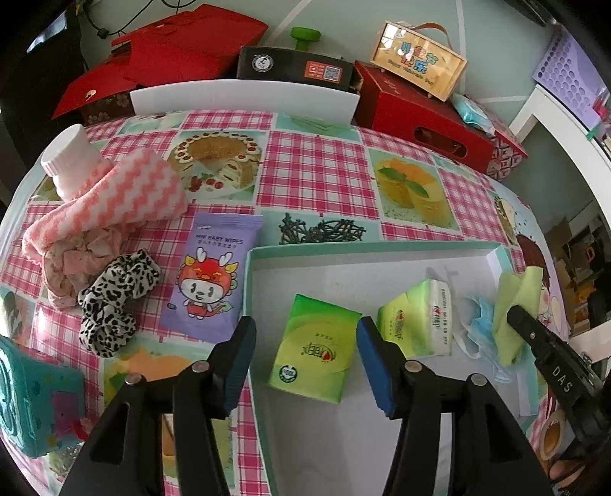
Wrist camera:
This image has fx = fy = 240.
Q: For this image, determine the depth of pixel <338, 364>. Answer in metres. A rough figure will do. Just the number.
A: 0.13
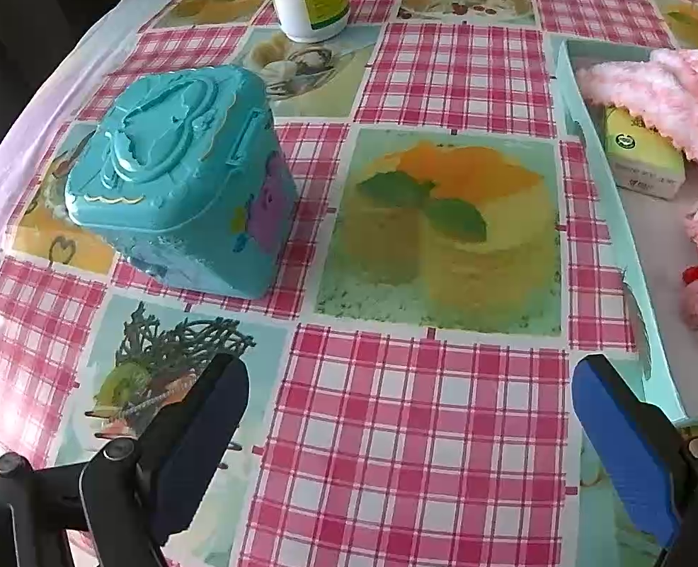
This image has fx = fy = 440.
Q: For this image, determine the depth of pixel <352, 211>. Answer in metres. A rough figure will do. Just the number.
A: 0.22
